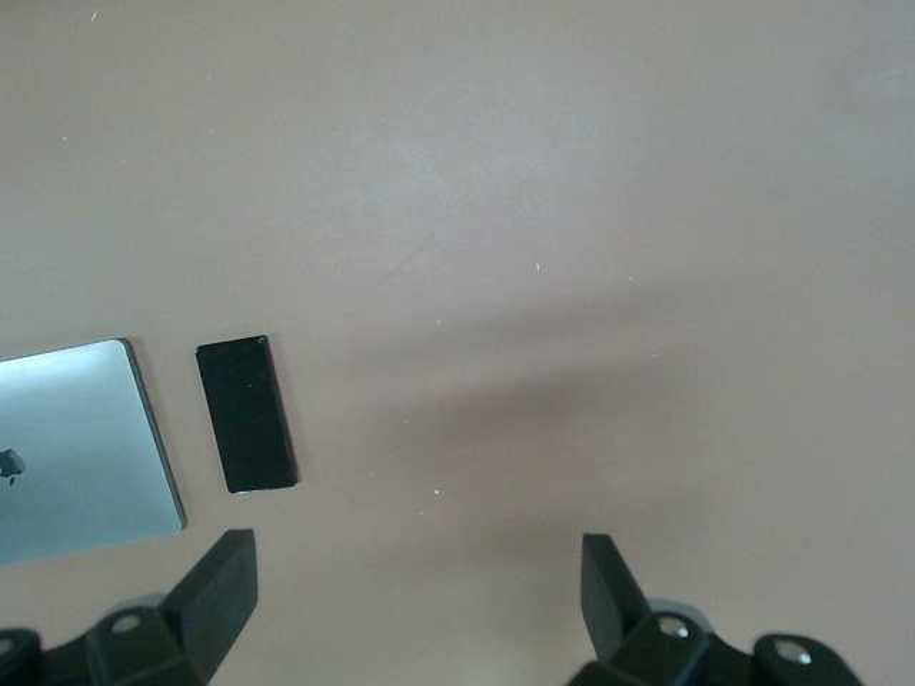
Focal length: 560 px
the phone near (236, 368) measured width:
8 cm
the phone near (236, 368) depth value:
55 cm
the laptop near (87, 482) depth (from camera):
57 cm
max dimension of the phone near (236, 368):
16 cm
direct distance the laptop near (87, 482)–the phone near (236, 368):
21 cm
